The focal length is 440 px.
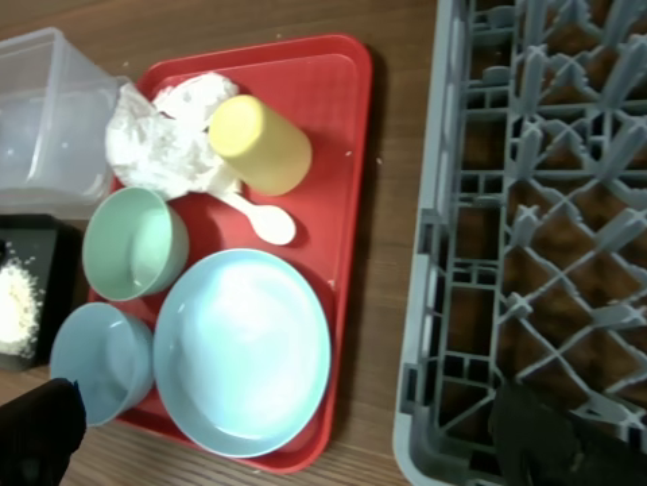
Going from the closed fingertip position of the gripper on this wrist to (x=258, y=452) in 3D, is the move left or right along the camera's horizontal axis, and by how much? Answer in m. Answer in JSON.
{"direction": "left", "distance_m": 0.046}

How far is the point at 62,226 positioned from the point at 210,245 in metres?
0.194

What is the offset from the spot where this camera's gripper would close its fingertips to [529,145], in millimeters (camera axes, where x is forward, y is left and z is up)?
(196, -139, 97)

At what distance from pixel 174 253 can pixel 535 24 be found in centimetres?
35.8

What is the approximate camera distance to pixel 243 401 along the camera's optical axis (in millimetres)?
396

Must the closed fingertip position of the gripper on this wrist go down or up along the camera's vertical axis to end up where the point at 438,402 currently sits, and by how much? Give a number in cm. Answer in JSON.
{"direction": "down", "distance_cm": 8.5}

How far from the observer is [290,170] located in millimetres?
398

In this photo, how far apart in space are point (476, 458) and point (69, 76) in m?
0.528

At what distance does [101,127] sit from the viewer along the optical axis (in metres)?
0.507

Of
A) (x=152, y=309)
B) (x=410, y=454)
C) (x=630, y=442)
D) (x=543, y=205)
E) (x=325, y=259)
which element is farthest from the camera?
(x=152, y=309)

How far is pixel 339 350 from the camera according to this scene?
369mm

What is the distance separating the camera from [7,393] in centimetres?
50.5

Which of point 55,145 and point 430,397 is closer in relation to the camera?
point 430,397

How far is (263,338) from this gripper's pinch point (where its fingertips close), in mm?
317

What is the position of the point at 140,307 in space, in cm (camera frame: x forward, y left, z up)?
(46.1, 19.9, -7.0)

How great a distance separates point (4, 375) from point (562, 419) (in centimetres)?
63.5

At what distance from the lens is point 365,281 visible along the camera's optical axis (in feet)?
1.266

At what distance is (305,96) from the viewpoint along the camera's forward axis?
0.442 metres

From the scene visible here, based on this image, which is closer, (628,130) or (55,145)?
(628,130)

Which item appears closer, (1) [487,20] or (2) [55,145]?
(1) [487,20]

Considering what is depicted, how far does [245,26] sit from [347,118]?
0.596ft

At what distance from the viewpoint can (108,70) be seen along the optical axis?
55.5cm

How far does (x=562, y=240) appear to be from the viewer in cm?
33.4

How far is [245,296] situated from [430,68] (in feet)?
0.891

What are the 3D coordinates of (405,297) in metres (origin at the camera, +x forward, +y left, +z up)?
(0.373, -0.067, -0.045)

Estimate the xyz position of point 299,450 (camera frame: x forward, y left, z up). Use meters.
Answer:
(0.371, 0.021, -0.176)

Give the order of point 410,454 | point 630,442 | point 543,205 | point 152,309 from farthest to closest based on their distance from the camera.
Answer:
point 152,309 > point 543,205 > point 630,442 > point 410,454
